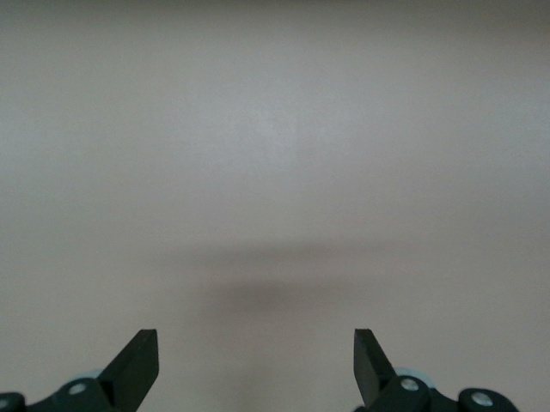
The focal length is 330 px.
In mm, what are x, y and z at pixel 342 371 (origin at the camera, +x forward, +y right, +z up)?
(632, 123, -308)

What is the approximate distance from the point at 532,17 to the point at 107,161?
78.1 centimetres

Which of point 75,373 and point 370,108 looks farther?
point 75,373

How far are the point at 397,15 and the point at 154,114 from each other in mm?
456

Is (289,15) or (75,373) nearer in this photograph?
(289,15)

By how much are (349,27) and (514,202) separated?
43.2 centimetres

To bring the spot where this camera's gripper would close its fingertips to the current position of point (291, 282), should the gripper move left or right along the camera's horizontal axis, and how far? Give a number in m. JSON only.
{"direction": "right", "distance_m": 0.036}

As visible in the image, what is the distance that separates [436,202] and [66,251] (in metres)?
0.684

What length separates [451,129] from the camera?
0.587m

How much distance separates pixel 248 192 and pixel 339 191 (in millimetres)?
162

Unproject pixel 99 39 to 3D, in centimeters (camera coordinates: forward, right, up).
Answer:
(57.4, -31.1, 29.8)

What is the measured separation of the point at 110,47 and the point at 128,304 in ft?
1.520

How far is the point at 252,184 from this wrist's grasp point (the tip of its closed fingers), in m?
0.449

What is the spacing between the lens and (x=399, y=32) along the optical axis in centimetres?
57.1

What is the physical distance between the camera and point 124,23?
1.875 feet

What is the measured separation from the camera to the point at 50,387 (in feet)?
2.086

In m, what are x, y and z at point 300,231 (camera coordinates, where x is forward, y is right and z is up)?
(0.606, 0.041, -0.039)

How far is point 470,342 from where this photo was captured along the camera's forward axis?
62.5 centimetres

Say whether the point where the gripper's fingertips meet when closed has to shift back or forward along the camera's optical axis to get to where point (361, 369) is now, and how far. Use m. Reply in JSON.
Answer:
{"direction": "back", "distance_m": 0.024}

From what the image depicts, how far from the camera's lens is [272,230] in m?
0.607

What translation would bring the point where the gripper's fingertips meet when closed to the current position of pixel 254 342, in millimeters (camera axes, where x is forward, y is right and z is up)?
(463, -33, -190)

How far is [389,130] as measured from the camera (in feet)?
1.928

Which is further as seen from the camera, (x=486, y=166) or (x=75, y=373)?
(x=75, y=373)

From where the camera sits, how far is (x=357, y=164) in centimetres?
59.4

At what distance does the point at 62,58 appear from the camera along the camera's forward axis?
578 millimetres
